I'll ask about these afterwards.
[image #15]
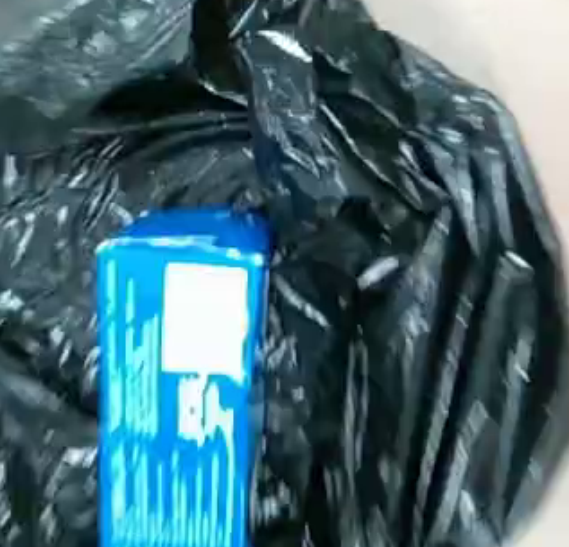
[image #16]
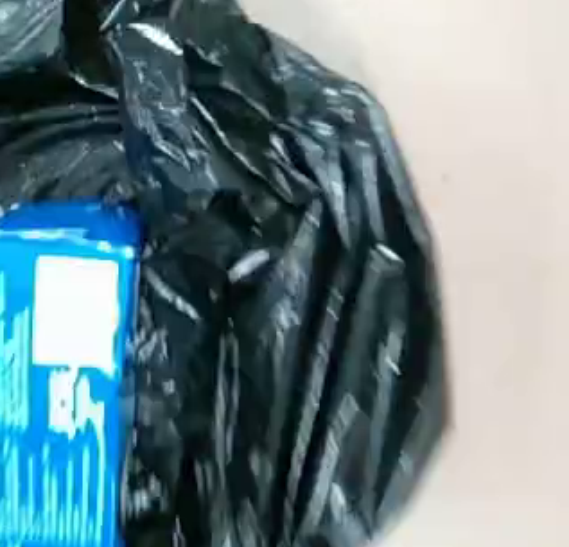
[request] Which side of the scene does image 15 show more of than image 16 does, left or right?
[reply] left
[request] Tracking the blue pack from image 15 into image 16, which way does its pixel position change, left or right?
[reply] left
